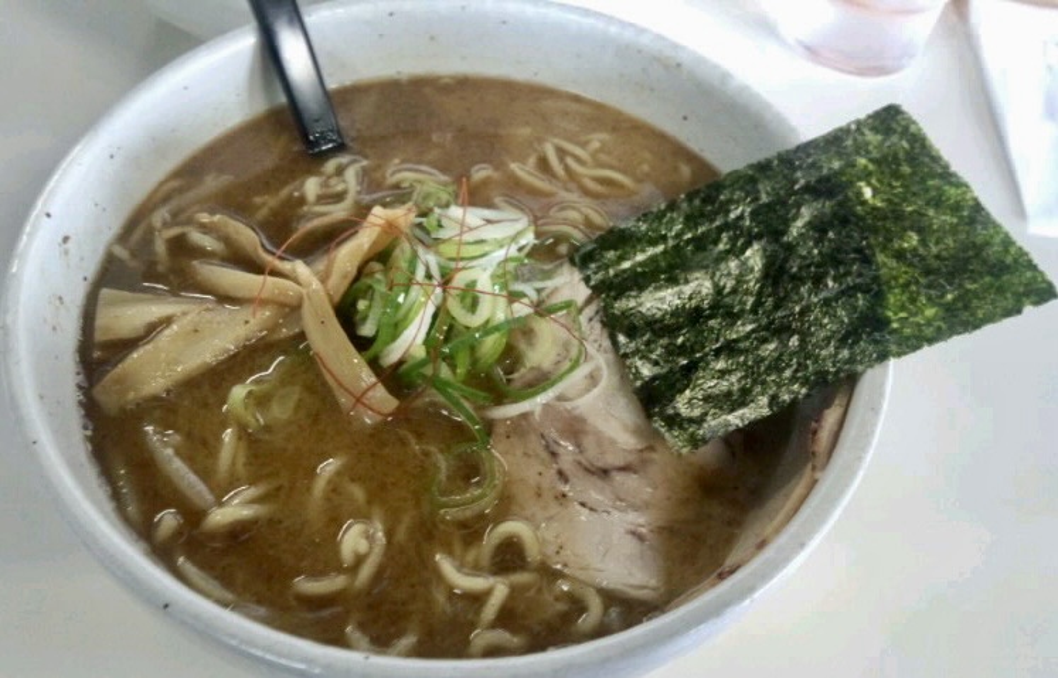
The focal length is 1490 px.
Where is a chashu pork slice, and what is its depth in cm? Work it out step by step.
Location: (604, 480)
Edges: (558, 293), (652, 599)
Apparent span = √((652 - 558)² + (599 - 293)²) = 320 px
True span ≈ 7.4 cm
Distance from the camera = focal length · true span / apparent span = 1490 · 7.4 / 320 = 34.5 cm
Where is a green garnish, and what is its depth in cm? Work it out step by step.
Location: (455, 309)
Edges: (427, 210), (486, 442)
Apparent span = √((486 - 427)² + (442 - 210)²) = 239 px
True span ≈ 5.8 cm
Distance from the camera = focal length · true span / apparent span = 1490 · 5.8 / 239 = 36.2 cm
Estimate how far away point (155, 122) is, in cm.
37.1
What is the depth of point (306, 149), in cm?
39.9
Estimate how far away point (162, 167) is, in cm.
38.1
